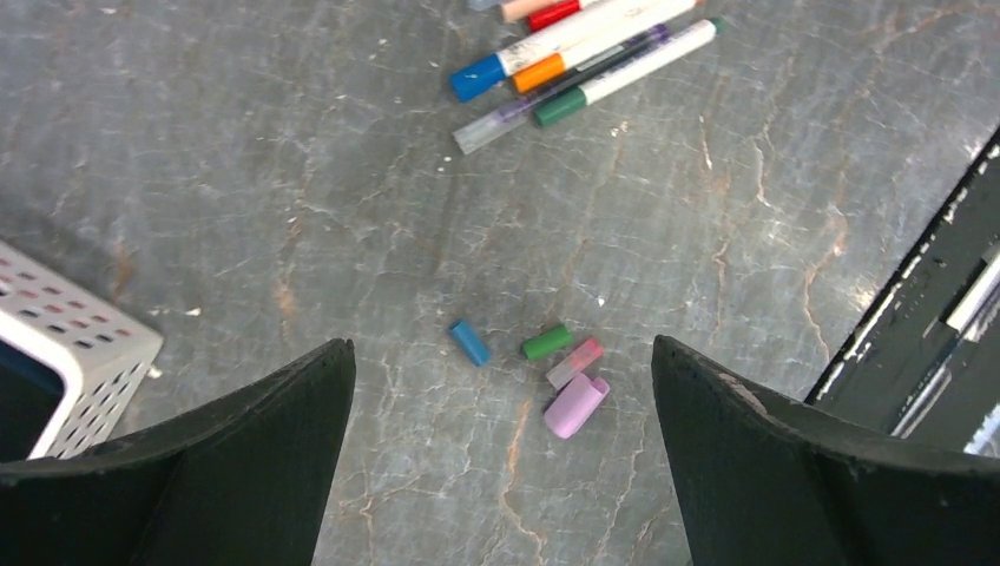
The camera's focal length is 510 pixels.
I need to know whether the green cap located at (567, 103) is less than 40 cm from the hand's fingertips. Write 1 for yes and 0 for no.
1

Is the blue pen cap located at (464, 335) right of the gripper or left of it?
Left

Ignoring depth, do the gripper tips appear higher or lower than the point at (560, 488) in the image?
Higher

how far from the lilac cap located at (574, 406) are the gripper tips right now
18.6 cm

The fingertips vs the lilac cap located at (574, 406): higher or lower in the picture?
Higher

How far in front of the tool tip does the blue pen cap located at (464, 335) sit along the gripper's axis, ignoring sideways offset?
9.9 cm

